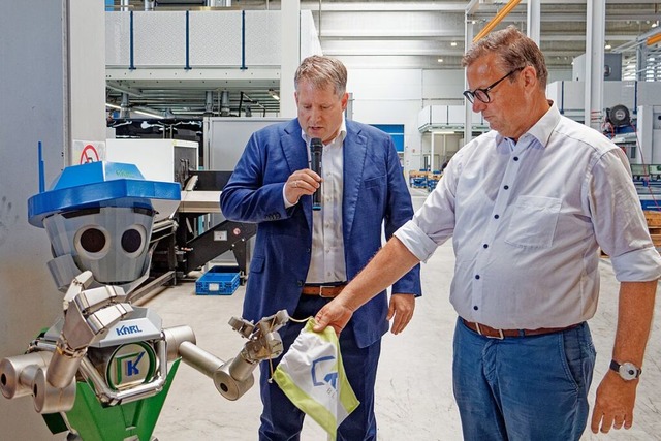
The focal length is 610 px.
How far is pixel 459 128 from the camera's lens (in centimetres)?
1875

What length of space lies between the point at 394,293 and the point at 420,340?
261 cm

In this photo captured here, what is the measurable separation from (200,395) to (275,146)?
6.38ft

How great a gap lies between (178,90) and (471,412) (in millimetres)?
6242

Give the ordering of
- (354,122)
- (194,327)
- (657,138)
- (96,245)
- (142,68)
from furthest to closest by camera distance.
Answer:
(657,138) → (142,68) → (194,327) → (354,122) → (96,245)

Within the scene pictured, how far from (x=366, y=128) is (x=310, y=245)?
17.4 inches

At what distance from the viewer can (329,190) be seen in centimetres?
195

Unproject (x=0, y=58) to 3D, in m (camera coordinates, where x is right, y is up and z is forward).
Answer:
(-0.75, 0.37, 1.40)

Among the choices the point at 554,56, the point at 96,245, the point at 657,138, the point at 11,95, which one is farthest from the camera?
the point at 554,56

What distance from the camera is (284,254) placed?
190cm

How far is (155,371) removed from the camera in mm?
1230

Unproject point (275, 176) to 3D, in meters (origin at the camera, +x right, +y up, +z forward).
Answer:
(-0.18, 0.14, 1.97)

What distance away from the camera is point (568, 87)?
9555mm

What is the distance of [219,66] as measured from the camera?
5965 mm

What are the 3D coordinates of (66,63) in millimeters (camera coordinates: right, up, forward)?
(-705, 420, 1638)

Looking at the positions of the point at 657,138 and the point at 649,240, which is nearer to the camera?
the point at 649,240

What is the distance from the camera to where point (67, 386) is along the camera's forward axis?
1100 mm

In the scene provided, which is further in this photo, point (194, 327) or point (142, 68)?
point (142, 68)

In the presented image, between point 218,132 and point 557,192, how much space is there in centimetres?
535

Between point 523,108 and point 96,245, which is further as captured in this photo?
point 523,108

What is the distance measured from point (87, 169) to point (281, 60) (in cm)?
488

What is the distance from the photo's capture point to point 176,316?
5.07 metres

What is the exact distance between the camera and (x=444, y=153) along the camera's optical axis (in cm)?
2323
